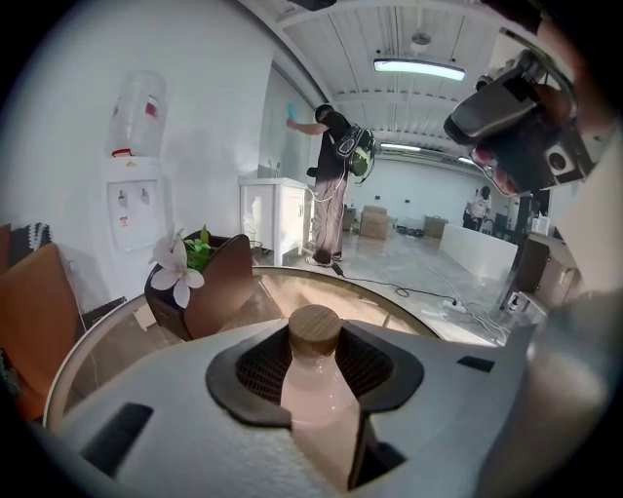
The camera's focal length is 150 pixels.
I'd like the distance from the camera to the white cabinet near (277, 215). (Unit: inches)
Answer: 45.3 inches
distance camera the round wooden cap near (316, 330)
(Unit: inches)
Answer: 3.1 inches
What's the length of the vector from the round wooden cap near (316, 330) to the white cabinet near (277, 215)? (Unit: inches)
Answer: 45.4 inches
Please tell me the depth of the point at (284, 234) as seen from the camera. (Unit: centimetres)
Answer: 124.9 centimetres
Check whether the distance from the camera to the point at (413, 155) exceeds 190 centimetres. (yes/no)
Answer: yes
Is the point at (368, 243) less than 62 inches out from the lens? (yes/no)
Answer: no
